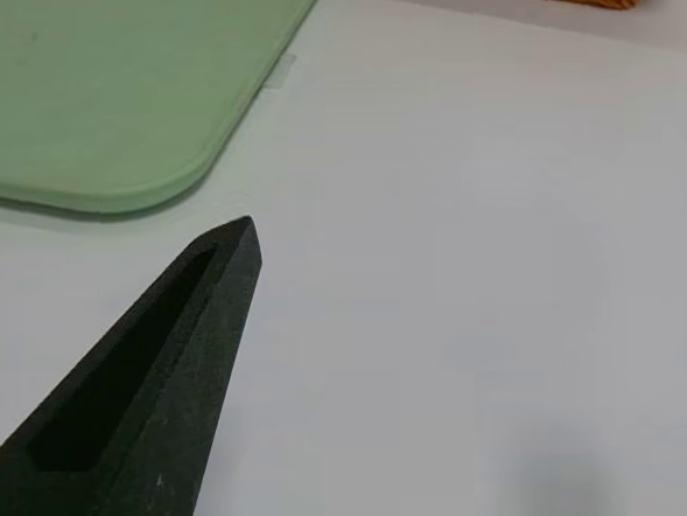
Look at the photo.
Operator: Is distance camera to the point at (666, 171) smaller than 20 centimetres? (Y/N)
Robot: N.
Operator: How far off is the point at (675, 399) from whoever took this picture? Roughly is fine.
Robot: 22 centimetres.
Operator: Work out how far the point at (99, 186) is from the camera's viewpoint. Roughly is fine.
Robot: 28 centimetres.
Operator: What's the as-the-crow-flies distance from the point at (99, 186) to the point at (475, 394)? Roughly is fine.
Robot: 15 centimetres.
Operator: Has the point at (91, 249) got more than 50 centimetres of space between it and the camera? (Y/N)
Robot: N.
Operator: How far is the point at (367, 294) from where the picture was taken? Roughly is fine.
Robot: 25 centimetres.
